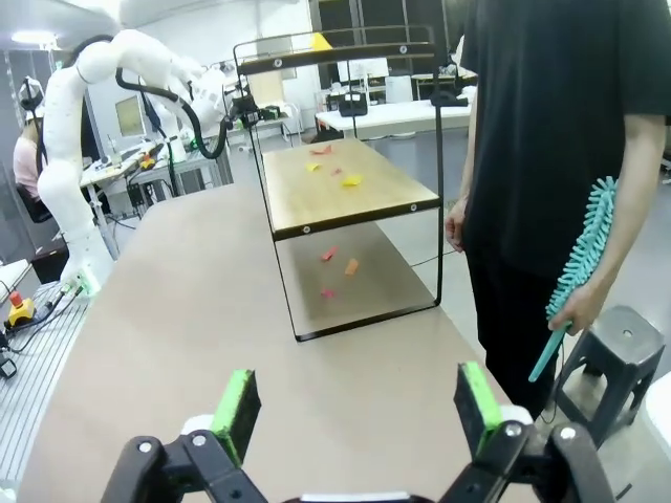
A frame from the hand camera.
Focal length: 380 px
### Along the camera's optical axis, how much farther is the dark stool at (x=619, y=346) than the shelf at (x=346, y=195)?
Close to 40.5 cm.

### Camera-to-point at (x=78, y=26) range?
391.3 cm, roughly.

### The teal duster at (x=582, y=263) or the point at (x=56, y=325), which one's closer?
It looks like the teal duster at (x=582, y=263) is nearer.

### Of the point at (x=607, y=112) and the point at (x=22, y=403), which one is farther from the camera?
The farther one is the point at (x=22, y=403).

